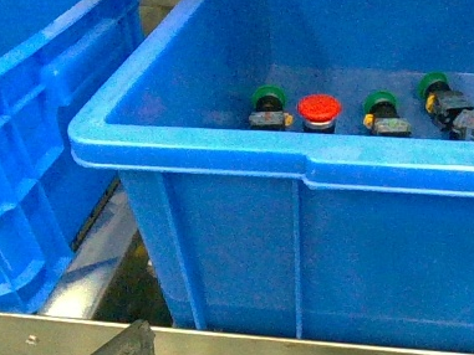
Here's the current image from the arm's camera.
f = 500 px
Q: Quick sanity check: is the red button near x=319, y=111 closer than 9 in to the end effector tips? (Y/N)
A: N
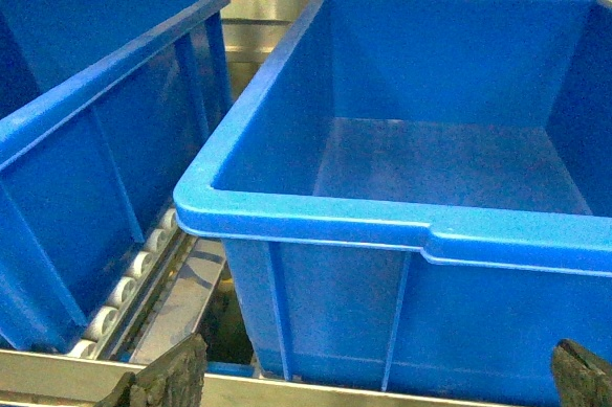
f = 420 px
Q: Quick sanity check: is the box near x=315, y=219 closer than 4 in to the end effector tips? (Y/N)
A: Y
